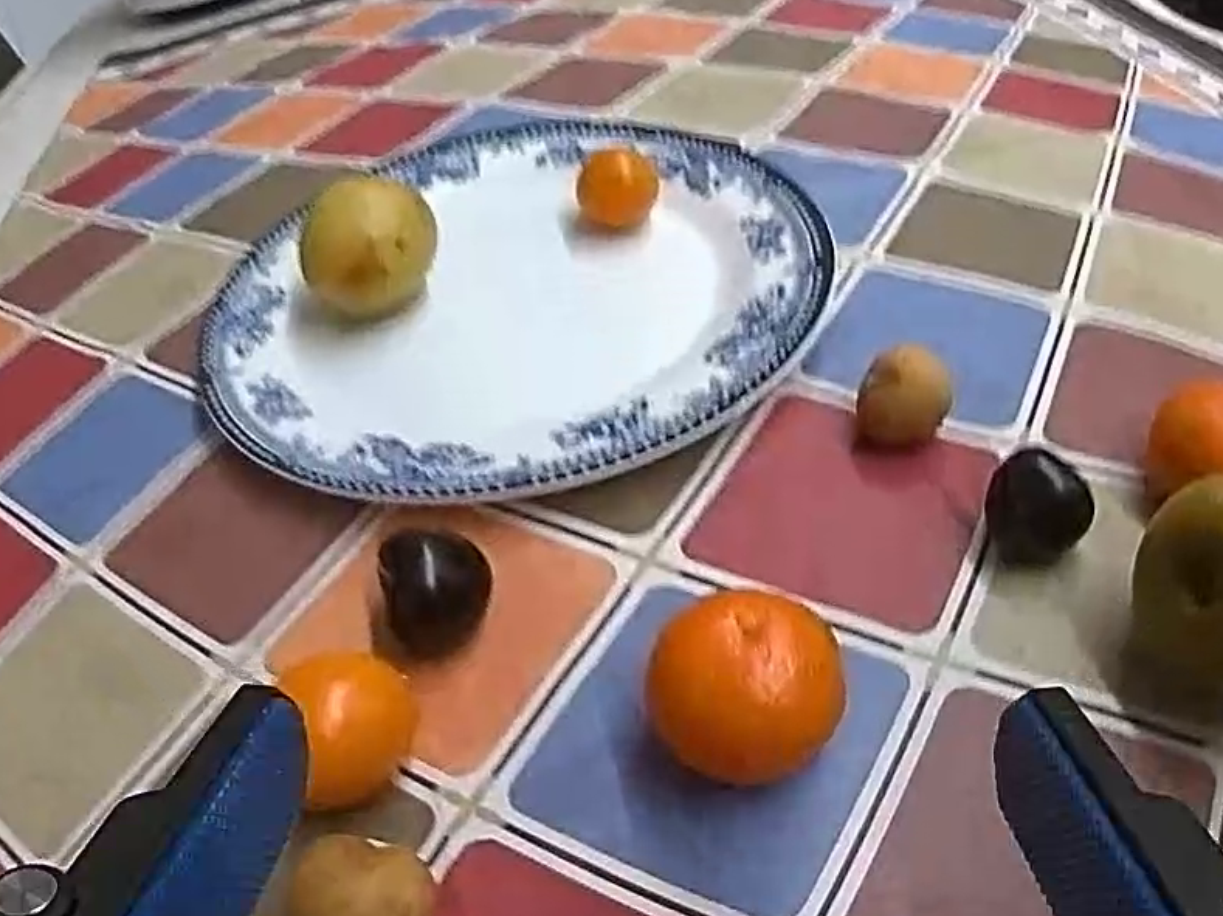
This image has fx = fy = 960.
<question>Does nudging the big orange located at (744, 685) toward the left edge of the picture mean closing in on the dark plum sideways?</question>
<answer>yes</answer>
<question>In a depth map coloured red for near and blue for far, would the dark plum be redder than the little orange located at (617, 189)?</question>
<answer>yes</answer>
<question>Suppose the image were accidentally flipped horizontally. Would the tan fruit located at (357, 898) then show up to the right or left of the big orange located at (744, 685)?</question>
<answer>right</answer>
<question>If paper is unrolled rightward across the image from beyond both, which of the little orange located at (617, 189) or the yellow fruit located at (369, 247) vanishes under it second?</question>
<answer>the little orange</answer>
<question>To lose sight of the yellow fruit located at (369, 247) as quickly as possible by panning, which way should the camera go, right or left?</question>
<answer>right</answer>
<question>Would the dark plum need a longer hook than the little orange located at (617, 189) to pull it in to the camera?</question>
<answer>no</answer>
